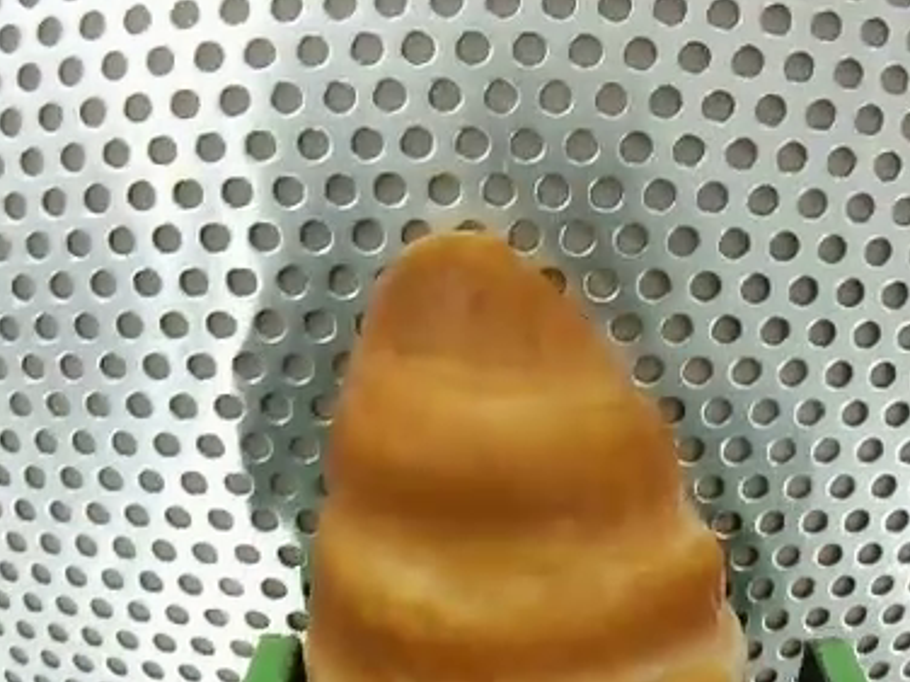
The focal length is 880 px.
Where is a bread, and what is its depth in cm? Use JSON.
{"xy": [516, 615], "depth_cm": 10.9}
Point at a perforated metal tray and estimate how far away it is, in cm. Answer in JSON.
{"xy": [867, 177], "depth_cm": 12.9}
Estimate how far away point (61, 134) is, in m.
0.12
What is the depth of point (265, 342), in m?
0.13
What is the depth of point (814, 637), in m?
0.16
